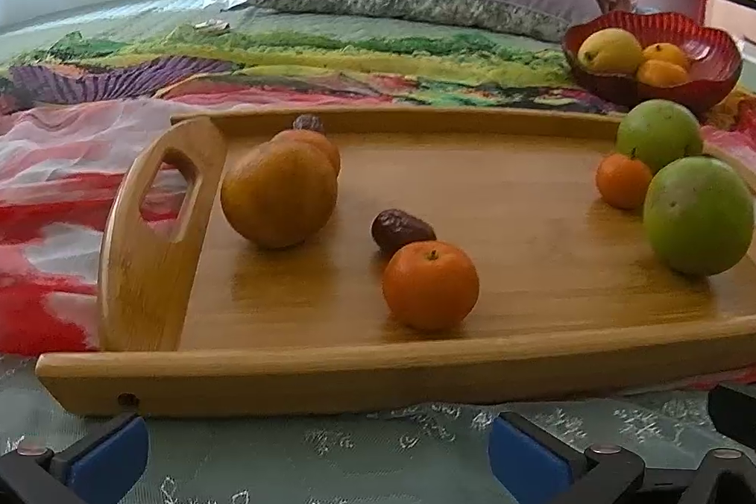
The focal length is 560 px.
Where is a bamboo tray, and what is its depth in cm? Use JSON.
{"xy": [211, 325], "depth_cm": 21.5}
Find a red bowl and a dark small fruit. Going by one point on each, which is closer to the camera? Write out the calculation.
Red bowl: at (716, 63), depth ~ 48.1 cm
Dark small fruit: at (393, 227), depth ~ 23.9 cm
Depths: 23.9 < 48.1
Closer to the camera: dark small fruit
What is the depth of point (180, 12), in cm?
107.7
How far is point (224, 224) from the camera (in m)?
0.28
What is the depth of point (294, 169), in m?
0.23
